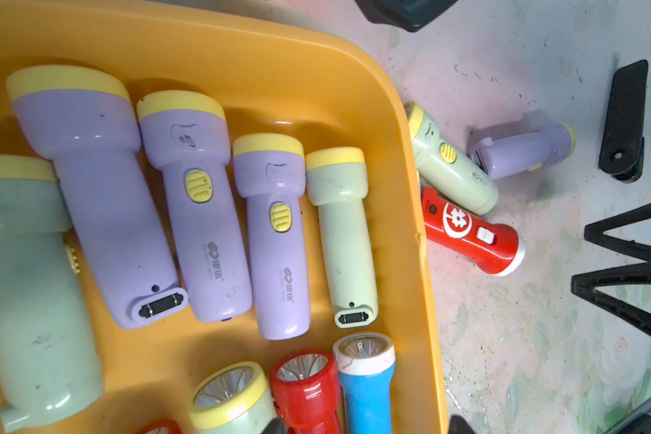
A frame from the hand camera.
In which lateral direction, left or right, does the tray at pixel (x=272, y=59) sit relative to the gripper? left
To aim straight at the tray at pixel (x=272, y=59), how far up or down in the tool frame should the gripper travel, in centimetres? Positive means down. -10.3
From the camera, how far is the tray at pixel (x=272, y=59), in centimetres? 17.0
